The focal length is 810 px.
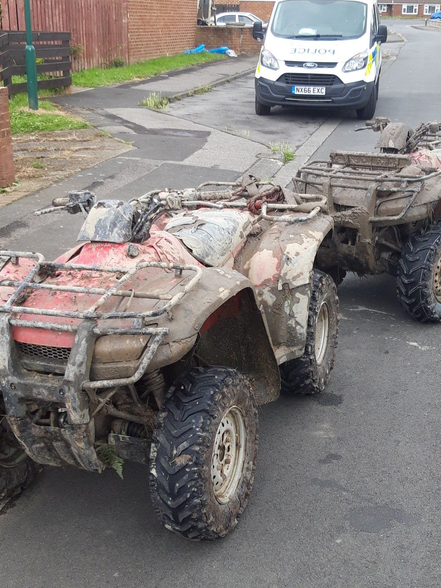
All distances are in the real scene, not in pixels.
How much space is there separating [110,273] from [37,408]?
2.09 ft

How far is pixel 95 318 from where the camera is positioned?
311cm

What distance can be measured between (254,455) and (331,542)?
0.54 m

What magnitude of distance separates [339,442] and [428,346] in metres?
1.66

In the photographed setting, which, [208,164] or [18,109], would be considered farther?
[18,109]

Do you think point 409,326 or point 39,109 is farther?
point 39,109

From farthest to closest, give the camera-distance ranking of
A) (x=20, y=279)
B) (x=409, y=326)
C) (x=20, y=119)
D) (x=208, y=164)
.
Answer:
(x=20, y=119)
(x=208, y=164)
(x=409, y=326)
(x=20, y=279)

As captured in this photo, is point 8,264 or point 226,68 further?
point 226,68

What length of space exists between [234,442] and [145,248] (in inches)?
39.0

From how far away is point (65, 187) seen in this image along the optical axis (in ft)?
32.4

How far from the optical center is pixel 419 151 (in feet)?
21.4

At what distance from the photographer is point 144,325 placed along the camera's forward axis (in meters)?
3.15

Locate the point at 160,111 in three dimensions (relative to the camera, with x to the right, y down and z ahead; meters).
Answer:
(-1.17, -3.56, 15.99)

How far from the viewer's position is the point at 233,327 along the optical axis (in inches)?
161

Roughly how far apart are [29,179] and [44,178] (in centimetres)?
19

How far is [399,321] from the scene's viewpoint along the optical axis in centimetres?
642

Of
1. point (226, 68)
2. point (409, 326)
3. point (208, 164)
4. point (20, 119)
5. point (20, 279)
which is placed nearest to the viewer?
point (20, 279)

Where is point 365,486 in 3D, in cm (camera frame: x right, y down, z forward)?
(73, 97, 408)

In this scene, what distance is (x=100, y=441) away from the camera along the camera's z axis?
3.50m

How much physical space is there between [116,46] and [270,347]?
20.1 m

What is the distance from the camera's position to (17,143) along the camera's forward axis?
12.5m

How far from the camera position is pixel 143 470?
4.26 m

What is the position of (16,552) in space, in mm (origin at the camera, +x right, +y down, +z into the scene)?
(-906, 1147, 3629)
